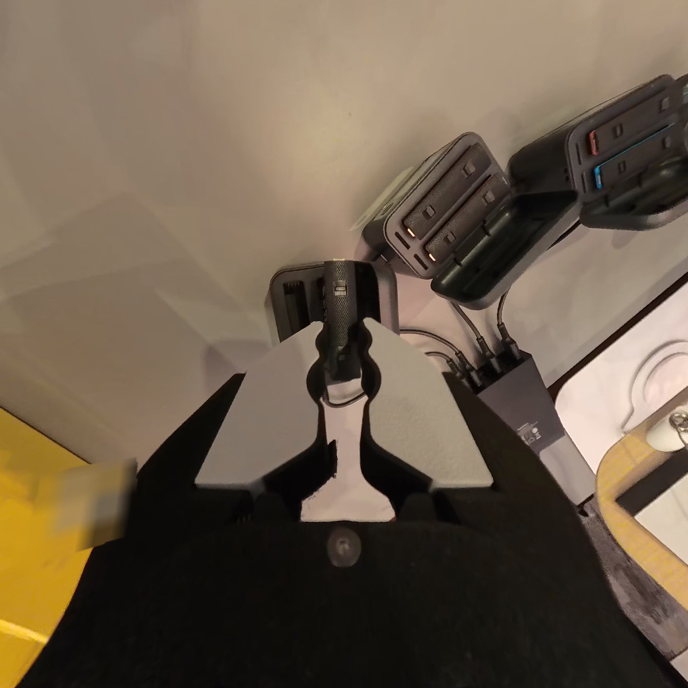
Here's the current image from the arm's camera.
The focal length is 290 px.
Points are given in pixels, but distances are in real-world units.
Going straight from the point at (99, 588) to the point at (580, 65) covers 13.8 inches.
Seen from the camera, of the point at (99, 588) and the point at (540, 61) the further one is the point at (540, 61).
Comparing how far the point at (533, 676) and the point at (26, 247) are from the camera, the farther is the point at (26, 247).
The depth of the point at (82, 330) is 7.7 inches.
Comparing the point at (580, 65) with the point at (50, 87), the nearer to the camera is the point at (50, 87).
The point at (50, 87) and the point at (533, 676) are 11.3 inches apart.
